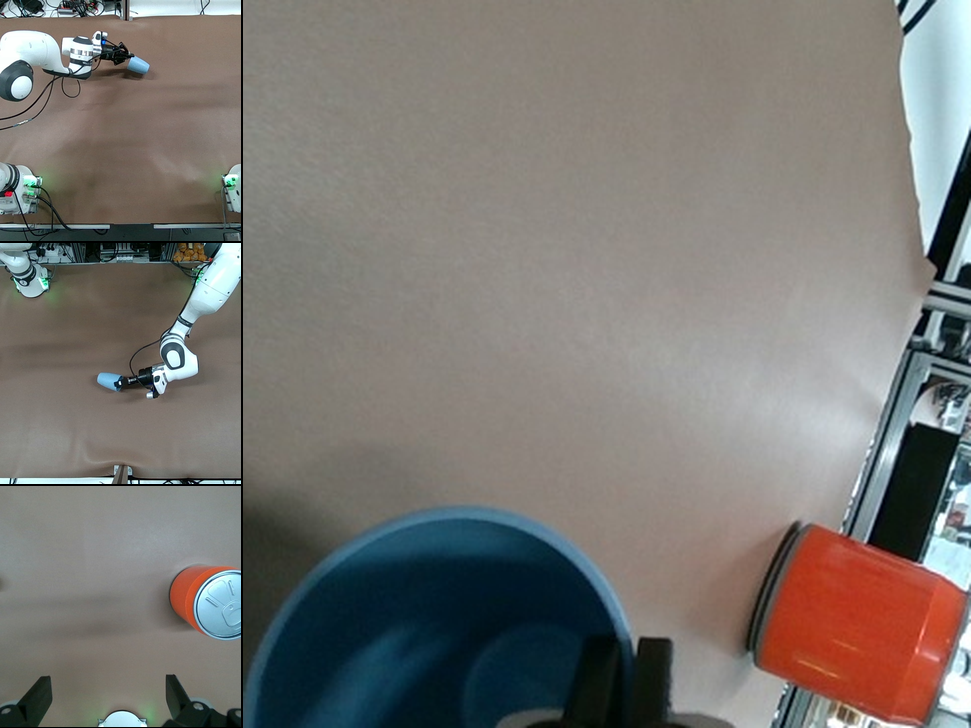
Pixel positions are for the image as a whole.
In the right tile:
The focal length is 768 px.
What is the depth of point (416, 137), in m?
0.201
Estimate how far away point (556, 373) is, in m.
0.304
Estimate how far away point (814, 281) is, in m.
0.631
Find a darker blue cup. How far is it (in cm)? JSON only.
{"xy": [394, 662], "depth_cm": 17.9}
